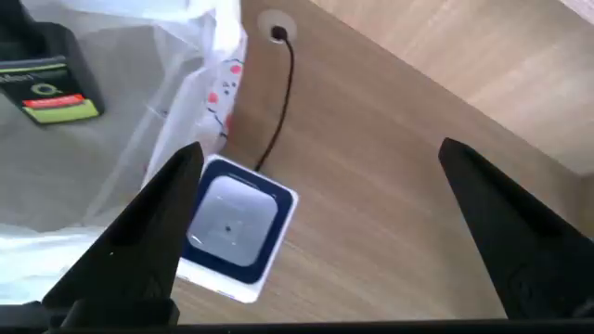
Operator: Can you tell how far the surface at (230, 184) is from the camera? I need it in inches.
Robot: Around 10.2 inches
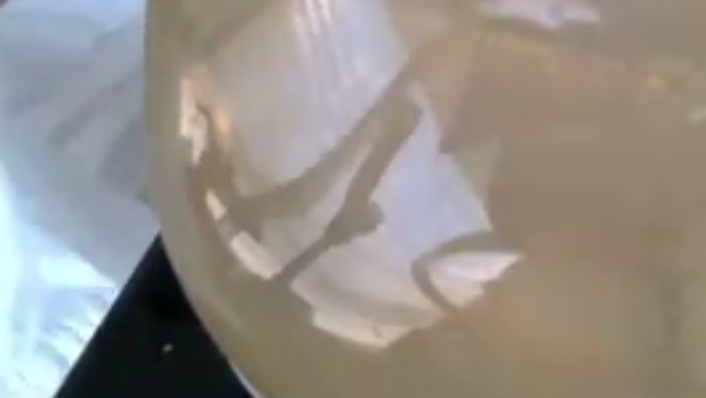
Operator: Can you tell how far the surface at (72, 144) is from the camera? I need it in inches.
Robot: Around 12.7 inches
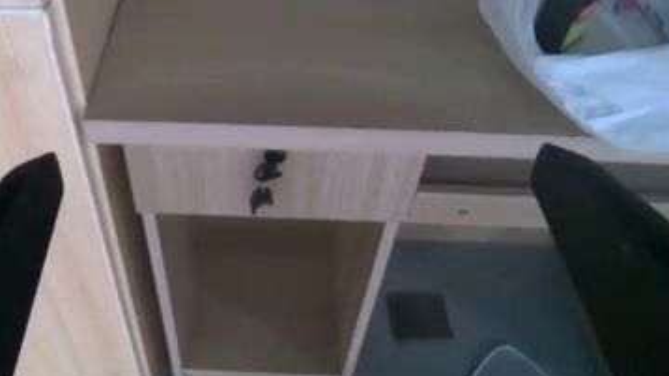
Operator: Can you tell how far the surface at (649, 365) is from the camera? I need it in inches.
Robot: Around 4.0 inches
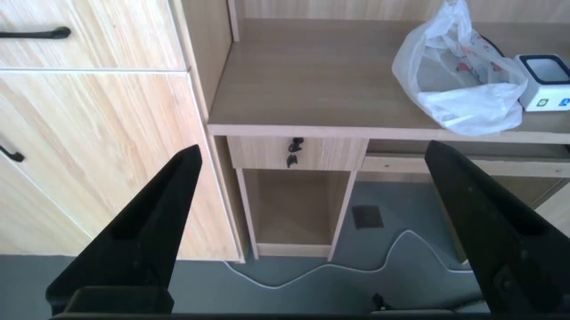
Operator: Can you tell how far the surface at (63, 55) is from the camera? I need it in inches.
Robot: Around 17.6 inches
